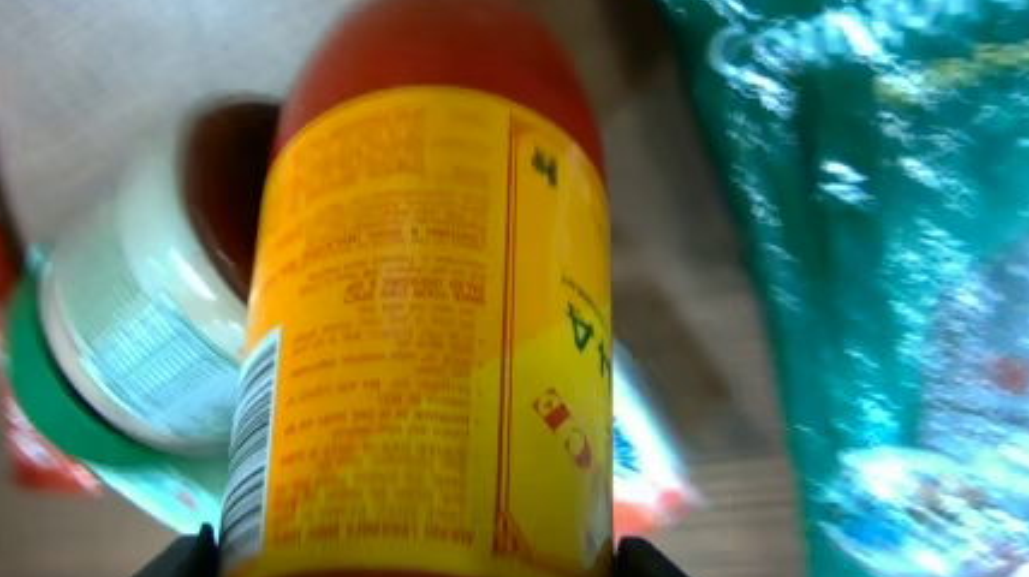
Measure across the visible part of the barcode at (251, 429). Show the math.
Physical size ≈ 2.5 cm
Opposite edges: (240, 560), (259, 344)
Size in pixels = √((259 - 240)² + (560 - 344)²) = 217 px
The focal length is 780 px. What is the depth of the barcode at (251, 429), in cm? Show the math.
Distance from the camera = focal length × physical size / size in pixels = 780 × 2.5 / 217 = 9.0 cm
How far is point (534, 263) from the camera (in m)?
0.09
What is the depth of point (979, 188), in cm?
13.5
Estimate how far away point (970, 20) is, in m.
0.12
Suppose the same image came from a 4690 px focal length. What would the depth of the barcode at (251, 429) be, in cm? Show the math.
Distance from the camera = focal length × physical size / size in pixels = 4690 × 2.5 / 217 = 54.0 cm
